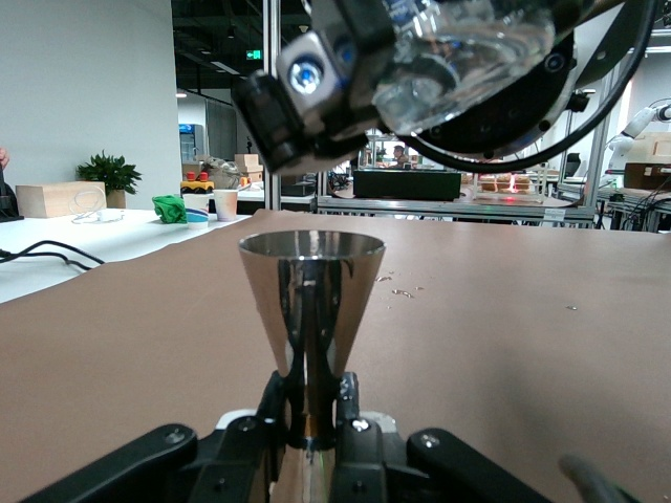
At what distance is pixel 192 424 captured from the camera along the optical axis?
0.892ft

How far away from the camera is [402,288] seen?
0.577 meters

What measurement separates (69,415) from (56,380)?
0.058m

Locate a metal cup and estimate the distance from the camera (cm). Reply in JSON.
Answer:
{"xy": [311, 299], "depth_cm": 11.1}

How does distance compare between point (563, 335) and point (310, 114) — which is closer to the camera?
point (310, 114)

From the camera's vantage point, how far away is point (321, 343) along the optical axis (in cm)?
11.8

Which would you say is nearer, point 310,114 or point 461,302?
point 310,114

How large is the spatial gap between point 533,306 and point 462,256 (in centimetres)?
26.8

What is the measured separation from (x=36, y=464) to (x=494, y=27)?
32.0cm

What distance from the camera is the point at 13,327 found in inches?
16.23

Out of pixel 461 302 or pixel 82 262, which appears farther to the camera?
pixel 82 262

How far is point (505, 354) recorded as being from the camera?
0.384 m

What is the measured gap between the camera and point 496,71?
15.9 cm

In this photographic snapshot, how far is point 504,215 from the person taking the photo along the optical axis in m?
1.757

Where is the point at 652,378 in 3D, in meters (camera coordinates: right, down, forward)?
(0.270, 0.106, 0.346)

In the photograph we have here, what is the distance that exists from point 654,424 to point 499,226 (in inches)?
35.32

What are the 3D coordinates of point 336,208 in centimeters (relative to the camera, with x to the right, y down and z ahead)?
(-1.2, -21.2, 179.6)

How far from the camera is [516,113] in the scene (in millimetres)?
214
